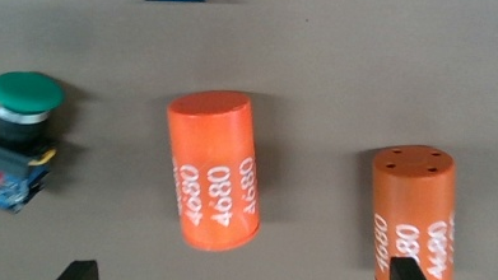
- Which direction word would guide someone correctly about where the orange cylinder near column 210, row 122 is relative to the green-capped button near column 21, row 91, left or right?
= right
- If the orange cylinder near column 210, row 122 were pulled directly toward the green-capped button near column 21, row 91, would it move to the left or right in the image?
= left
